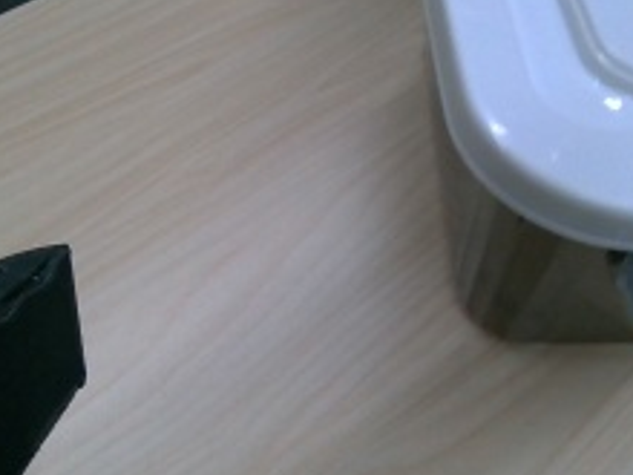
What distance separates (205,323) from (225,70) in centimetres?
15.1

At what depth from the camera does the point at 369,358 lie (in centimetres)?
25.6

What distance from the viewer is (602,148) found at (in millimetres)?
148

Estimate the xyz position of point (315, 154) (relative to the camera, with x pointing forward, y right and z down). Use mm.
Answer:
(311, -1, -41)

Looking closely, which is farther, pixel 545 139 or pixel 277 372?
pixel 277 372

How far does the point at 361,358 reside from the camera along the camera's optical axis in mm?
256

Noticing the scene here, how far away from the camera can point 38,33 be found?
0.37 m

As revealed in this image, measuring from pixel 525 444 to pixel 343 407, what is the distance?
0.07 metres

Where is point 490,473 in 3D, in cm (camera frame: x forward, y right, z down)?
(23.2, 6.5, 8.8)

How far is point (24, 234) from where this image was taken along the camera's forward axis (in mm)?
293

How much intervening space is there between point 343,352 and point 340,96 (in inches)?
5.60

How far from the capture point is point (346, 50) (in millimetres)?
349

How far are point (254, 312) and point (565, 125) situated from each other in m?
0.16

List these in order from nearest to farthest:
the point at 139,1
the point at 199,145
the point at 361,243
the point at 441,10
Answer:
the point at 441,10 → the point at 361,243 → the point at 199,145 → the point at 139,1

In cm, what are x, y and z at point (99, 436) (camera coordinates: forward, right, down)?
(24.3, -8.5, 7.8)

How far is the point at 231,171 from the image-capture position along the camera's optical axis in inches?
12.11

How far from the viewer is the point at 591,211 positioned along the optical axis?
142mm

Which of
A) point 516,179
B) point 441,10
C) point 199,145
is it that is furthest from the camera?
point 199,145

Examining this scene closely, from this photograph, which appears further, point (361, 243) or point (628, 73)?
point (361, 243)

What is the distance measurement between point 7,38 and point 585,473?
0.37 m

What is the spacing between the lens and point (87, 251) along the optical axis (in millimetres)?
287

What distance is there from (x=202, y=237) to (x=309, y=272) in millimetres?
53

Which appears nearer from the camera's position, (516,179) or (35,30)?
(516,179)
